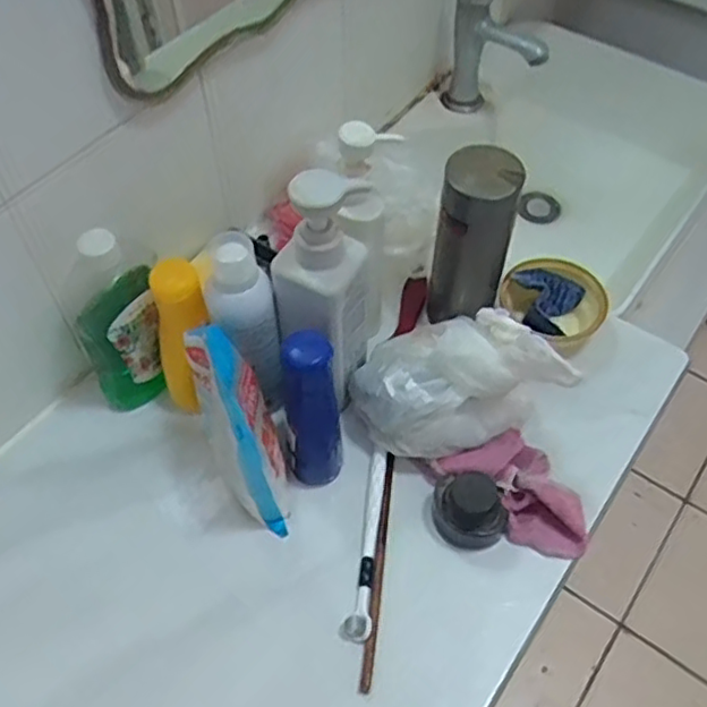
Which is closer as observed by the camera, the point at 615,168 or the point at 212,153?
the point at 212,153

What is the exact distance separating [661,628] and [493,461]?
39.94 inches

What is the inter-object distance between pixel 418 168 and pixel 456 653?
48.2 cm

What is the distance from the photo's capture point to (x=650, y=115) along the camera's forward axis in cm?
100.0

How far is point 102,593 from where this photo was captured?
1.988 feet

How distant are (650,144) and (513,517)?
670 millimetres

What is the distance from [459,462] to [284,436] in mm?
147

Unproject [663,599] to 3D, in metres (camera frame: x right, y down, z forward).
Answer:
(0.611, 0.486, 1.443)

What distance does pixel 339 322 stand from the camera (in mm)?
563

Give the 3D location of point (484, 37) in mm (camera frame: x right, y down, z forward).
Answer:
(160, -386, 894)

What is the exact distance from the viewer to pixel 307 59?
31.91 inches

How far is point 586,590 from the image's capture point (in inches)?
60.19

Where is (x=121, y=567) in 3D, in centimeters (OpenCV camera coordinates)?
(-19.4, 17.9, 61.3)

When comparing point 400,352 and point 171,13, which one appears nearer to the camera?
point 400,352

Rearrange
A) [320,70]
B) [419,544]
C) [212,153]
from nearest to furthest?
[419,544] < [212,153] < [320,70]

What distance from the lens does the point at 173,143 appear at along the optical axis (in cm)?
64.0

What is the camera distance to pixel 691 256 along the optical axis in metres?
1.268

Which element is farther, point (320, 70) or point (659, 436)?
point (659, 436)

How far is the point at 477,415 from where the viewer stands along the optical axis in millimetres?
612

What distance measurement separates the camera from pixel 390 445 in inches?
24.55

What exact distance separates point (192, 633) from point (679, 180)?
0.899 metres

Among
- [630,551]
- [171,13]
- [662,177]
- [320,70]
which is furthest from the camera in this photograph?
[171,13]

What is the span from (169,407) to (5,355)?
145 millimetres
